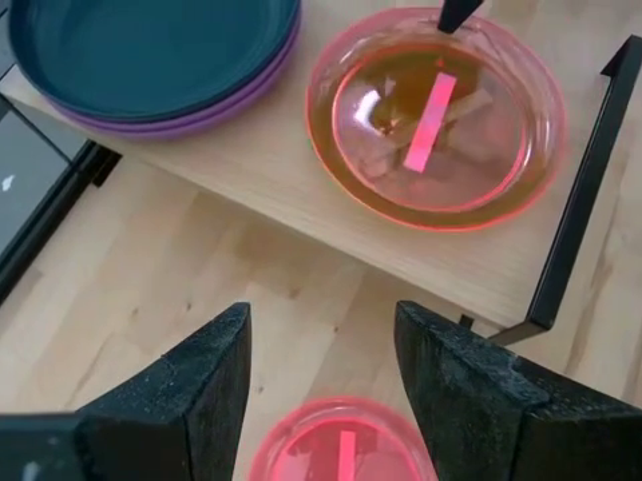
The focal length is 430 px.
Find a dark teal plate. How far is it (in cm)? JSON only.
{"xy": [150, 48], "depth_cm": 29.0}
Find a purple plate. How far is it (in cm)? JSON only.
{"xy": [201, 123], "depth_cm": 27.0}
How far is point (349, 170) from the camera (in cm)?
26.8
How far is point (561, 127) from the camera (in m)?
0.261
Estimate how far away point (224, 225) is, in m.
0.428
